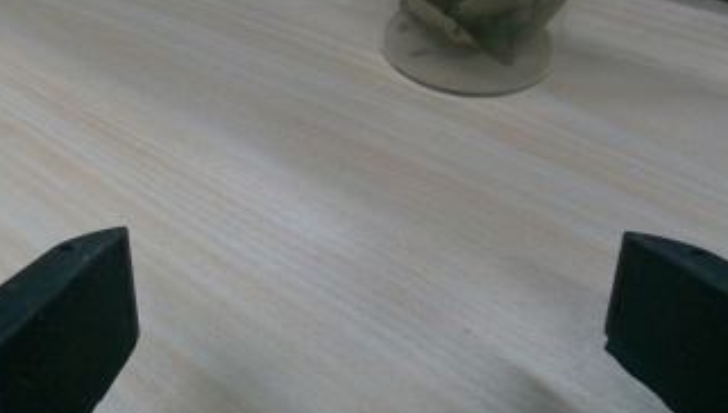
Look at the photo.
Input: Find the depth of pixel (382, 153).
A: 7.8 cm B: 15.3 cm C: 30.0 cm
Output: B
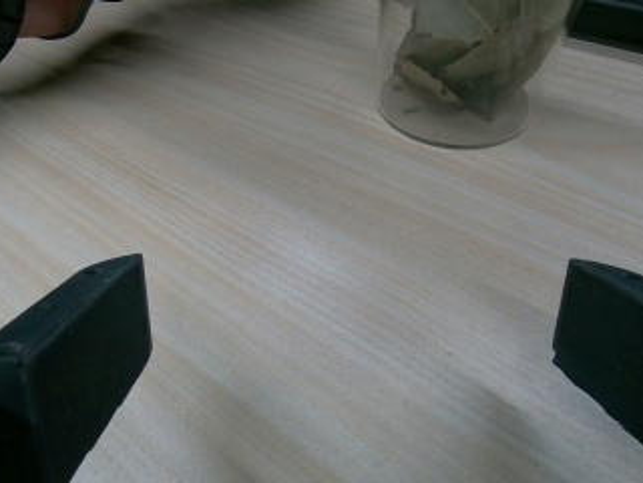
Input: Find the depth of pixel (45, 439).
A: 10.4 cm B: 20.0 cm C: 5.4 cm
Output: C
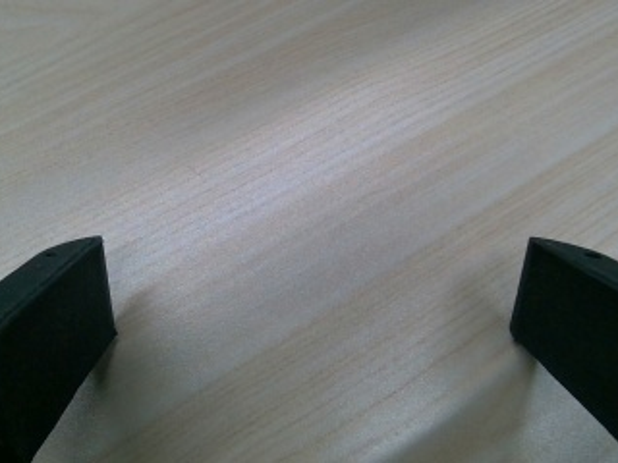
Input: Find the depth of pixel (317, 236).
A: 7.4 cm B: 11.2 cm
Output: B
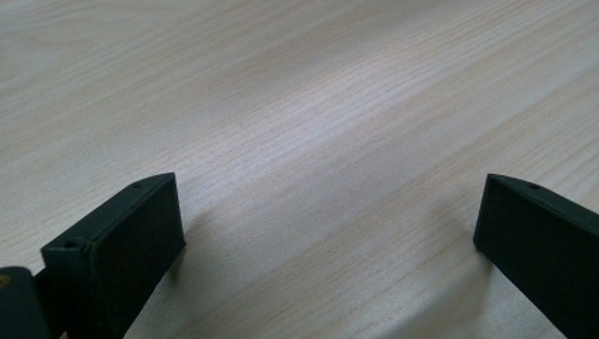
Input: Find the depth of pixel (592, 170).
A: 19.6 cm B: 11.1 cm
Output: B
